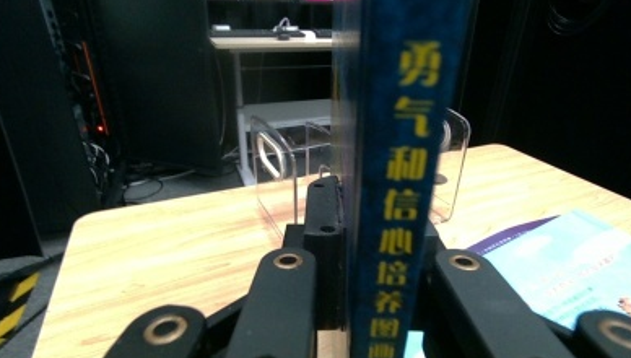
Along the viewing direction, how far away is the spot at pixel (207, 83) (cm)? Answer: Maybe 158.1 cm.
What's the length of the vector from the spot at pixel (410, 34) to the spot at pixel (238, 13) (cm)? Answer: It comes to 196.2 cm.
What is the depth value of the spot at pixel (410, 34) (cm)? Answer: Roughly 4.3 cm from the viewpoint.
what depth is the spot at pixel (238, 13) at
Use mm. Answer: It's about 1785 mm away.
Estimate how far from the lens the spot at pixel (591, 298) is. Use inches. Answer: The depth is 12.2 in.
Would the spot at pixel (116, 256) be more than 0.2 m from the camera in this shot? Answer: Yep.
